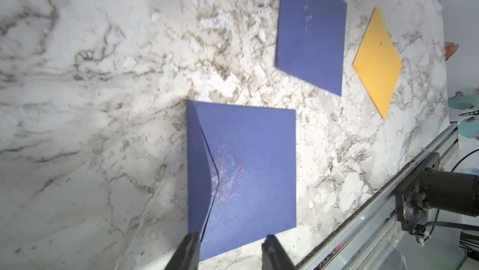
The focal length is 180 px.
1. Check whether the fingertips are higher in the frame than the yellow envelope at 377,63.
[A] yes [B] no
B
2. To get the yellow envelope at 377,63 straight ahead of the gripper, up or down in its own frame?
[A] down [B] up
B
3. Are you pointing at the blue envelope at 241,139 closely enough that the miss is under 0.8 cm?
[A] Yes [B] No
B
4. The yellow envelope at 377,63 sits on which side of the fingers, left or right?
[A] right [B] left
A
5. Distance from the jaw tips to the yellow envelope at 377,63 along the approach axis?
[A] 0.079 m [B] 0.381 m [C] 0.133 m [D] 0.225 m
D
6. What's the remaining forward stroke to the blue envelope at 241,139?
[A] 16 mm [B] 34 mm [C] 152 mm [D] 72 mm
D
